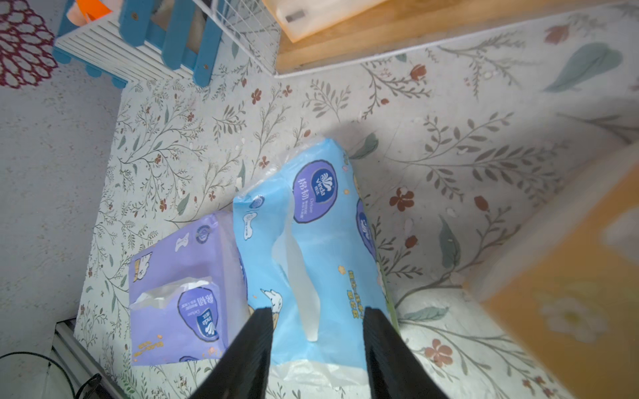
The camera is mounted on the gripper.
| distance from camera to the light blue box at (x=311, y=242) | 15 cm |
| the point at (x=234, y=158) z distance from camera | 27 cm |
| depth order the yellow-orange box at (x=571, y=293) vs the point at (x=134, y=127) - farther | The point at (x=134, y=127) |
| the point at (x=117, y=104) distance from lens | 54 cm |
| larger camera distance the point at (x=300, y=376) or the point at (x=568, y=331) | The point at (x=300, y=376) |
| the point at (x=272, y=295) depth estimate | 16 cm |
